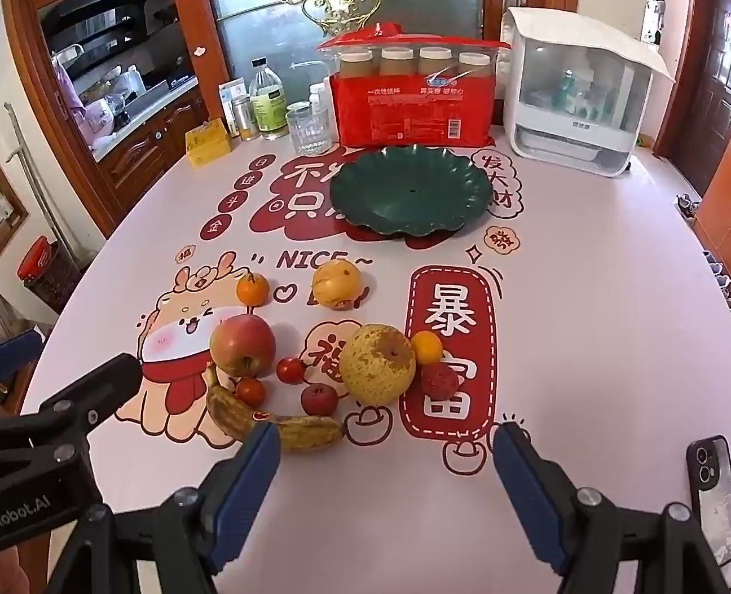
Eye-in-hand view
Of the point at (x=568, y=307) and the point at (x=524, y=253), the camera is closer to the point at (x=568, y=307).
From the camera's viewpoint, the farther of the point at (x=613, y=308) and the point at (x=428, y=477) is the point at (x=613, y=308).
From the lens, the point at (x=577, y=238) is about 43cm away.
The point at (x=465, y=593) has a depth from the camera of 19cm.
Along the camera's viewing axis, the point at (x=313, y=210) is 51cm out.
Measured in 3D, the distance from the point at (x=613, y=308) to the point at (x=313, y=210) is 44cm.
